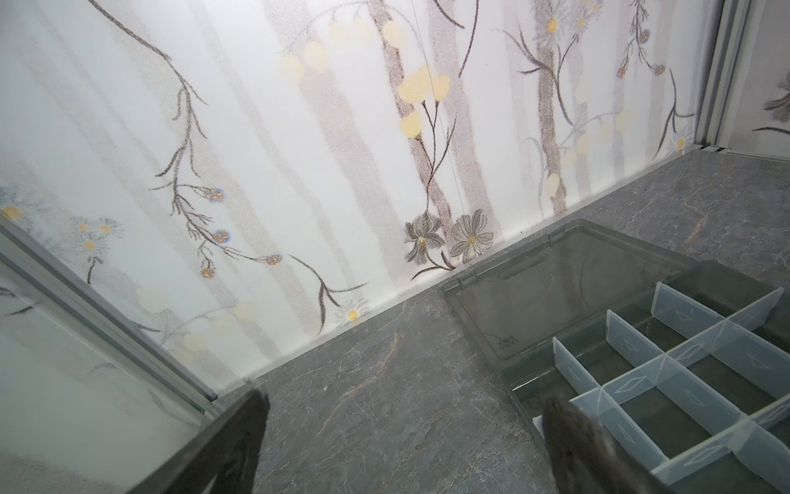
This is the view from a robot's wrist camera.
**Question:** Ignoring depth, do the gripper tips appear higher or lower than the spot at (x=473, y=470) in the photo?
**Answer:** higher

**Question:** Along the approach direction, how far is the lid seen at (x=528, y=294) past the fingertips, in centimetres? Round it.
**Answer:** around 30cm

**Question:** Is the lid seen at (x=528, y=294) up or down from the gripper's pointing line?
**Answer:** down

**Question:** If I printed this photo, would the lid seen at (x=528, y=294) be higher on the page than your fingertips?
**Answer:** yes

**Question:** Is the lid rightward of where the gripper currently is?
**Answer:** yes

